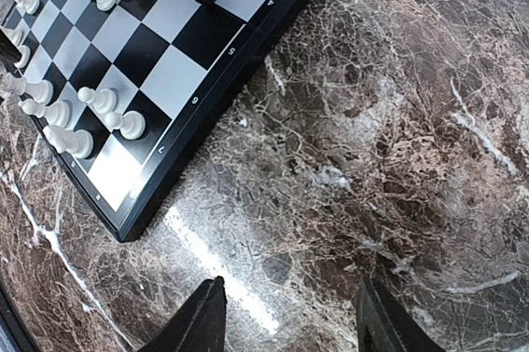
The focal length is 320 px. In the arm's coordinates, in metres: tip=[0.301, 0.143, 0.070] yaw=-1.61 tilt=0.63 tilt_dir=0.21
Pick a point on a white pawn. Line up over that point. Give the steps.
White pawn: pixel (129, 123)
Going straight down, the gripper lands at: (313, 255)
Gap right in the image ≈ -0.097 m
Gap up in the image ≈ 0.067 m
Image right, in the arm's axes = (cos(yaw), sin(yaw)) = (cos(-1.61), sin(-1.61)) = (-0.039, -0.999)
Image up, in the arm's axes = (-sin(yaw), cos(yaw)) = (0.999, -0.039)
Move = gap right × image right + gap up × image up = -0.097 × (-0.039, -0.999) + 0.067 × (0.999, -0.039) = (0.071, 0.094) m
New position = tip + move = (0.301, 0.143) + (0.071, 0.094) = (0.372, 0.237) m
Distance to move = √(0.071² + 0.094²) = 0.118 m
Lined up to begin with (within 0.02 m)? 0.118 ≥ 0.02, so no
